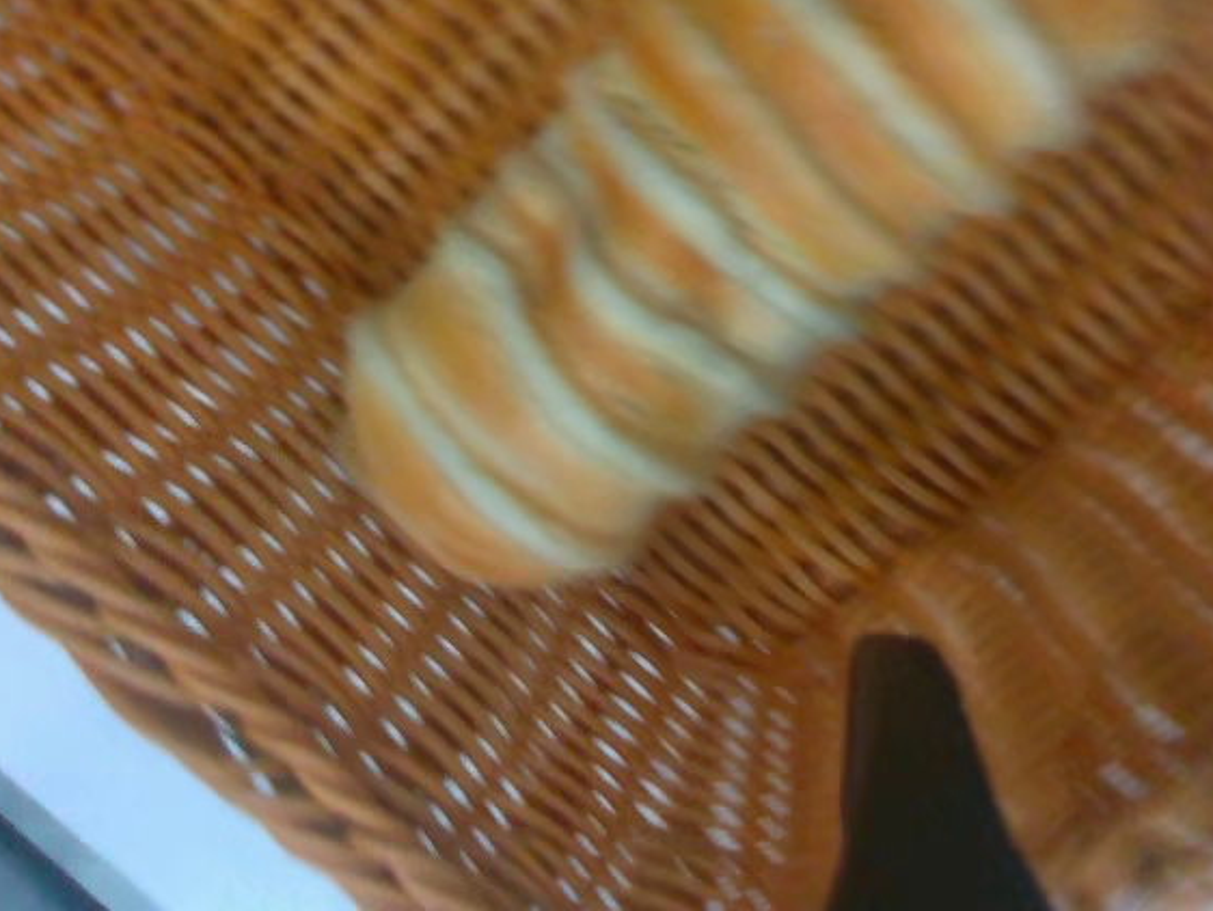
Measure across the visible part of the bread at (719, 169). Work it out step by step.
Actual span ≈ 6.0 cm
Opposite edges: (600, 49), (862, 312)
Span in pixels = √((862 − 600)² + (312 − 49)²) = 371 px
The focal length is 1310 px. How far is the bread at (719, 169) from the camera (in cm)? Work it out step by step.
Depth = focal length × actual span ÷ span in pixels = 1310 × 6.0 ÷ 371 = 21.2 cm
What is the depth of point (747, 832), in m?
0.222
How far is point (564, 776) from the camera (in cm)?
22.1
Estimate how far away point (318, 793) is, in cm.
19.0
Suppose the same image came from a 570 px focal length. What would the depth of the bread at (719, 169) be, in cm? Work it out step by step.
Depth = focal length × actual span ÷ span in pixels = 570 × 6.0 ÷ 371 = 9.2 cm
